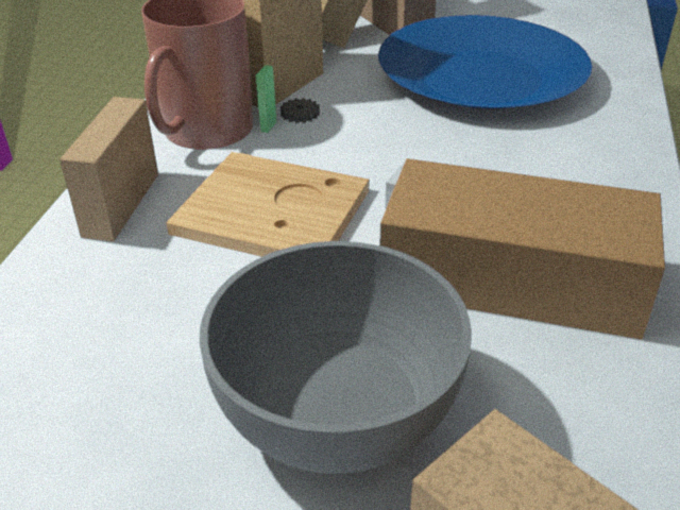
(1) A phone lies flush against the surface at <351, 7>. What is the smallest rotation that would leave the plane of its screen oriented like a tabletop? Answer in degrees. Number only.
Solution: 90
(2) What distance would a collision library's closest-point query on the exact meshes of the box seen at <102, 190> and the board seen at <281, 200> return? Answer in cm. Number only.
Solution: 4
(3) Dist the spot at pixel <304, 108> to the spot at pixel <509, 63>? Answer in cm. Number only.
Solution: 23
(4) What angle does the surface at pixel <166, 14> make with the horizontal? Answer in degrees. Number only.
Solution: 90
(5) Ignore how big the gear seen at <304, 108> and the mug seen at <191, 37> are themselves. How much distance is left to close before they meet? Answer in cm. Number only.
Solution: 3
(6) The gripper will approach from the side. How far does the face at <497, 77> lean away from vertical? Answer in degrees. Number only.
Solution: 90
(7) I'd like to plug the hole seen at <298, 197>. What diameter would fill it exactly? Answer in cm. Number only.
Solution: 4
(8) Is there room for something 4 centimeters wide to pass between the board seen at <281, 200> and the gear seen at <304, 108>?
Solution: yes
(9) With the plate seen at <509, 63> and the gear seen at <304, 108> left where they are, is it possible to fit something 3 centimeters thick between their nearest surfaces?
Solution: yes
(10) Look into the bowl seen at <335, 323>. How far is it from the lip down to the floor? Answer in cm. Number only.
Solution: 6
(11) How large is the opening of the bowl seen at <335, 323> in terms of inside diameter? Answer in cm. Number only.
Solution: 14
